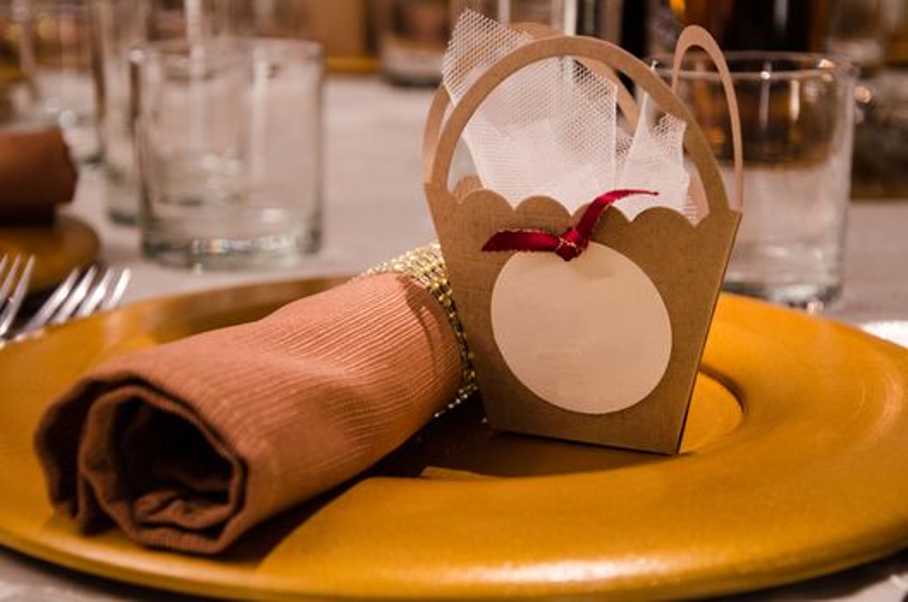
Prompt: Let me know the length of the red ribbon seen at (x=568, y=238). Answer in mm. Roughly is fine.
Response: Approximately 54 mm

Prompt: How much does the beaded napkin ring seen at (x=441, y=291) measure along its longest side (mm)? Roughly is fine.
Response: Approximately 49 mm

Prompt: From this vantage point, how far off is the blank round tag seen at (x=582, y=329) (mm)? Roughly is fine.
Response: Approximately 664 mm

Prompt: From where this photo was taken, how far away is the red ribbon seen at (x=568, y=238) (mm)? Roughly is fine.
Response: Approximately 655 mm

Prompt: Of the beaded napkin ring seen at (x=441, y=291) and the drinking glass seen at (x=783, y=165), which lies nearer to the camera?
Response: The beaded napkin ring

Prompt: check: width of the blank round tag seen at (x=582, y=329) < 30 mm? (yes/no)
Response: No

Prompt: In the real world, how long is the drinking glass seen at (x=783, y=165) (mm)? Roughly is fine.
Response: Approximately 107 mm

